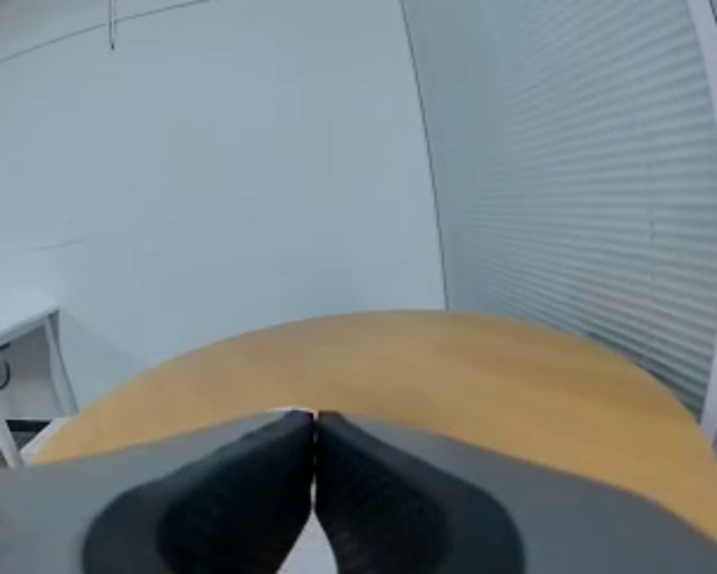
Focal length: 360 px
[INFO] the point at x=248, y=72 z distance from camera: 142 centimetres
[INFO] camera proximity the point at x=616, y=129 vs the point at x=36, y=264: The point at x=616, y=129
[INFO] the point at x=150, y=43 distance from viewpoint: 132 centimetres
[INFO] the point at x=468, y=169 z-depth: 110 centimetres
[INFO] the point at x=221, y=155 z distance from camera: 147 centimetres
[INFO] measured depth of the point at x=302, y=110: 147 centimetres
